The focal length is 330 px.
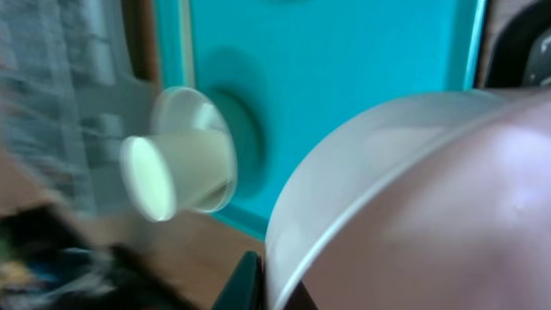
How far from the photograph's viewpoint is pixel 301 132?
0.276m

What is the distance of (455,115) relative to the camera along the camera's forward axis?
2.83 inches

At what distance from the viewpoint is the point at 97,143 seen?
38.0 cm

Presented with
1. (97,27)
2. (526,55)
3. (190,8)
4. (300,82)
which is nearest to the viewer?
(526,55)

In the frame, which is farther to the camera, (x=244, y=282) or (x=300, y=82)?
(x=300, y=82)

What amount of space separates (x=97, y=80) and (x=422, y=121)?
14.97 inches

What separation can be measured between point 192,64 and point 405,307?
298 millimetres

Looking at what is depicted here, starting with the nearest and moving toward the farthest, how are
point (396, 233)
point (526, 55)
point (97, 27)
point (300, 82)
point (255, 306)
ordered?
point (255, 306), point (396, 233), point (526, 55), point (300, 82), point (97, 27)

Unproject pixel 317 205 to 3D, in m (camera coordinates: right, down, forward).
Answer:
(0.010, 0.012, 0.080)

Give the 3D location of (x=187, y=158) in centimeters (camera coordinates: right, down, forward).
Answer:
(-7.4, 0.3, 27.5)

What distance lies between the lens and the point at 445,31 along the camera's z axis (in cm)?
19.3

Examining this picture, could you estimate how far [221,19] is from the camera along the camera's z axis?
304mm

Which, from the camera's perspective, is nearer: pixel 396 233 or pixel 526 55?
pixel 396 233

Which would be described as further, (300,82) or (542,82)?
(300,82)

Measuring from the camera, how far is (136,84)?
0.397 meters

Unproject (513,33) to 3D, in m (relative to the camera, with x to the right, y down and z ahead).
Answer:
(0.120, -0.061, 0.168)

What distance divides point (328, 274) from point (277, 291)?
0.191 feet

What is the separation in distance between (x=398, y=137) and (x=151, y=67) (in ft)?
1.267

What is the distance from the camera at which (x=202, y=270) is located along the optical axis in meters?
0.432

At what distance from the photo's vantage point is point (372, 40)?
0.220 m

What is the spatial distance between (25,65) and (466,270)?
78.1 cm

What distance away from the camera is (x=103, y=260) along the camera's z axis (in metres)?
0.608

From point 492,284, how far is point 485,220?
0.028 meters
